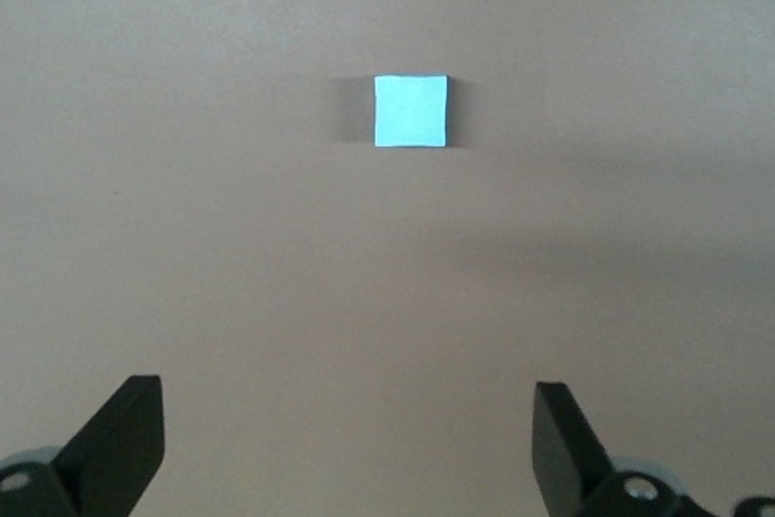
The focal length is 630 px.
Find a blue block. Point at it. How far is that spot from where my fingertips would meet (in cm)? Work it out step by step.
Where the fingertips would meet: pixel (349, 417), depth ≈ 16.4 cm
Blue block: pixel (410, 99), depth ≈ 53.2 cm
Ahead = object depth − fingertip depth = 53.2 − 16.4 = 36.8 cm
Right of the fingertips ≈ 2.9 cm
Down from the fingertips ≈ -12.9 cm
Straight-line distance = √(ahead² + right² + down²) = √(36.8² + 2.9² + (-12.9)²) = 39.1 cm
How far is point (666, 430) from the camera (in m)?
0.623
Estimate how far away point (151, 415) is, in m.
0.146
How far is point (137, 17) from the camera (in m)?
0.583
